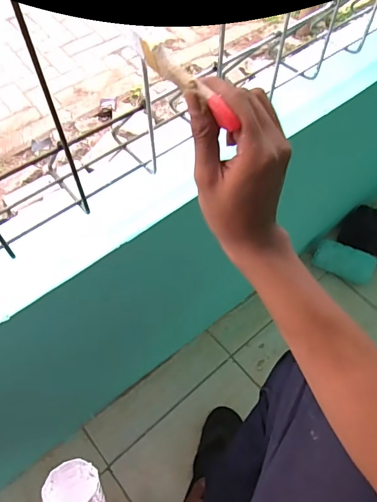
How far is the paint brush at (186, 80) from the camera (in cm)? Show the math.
Edge pixels: (135, 36), (239, 128)
Real size across the view ≈ 10.5 cm
Apparent size = √((239 − 135)² + (128 − 36)²) = 139 px
Focal length ≈ 400 px
Depth = focal length × real size / apparent size = 400 × 10.5 / 139 = 30.2 cm
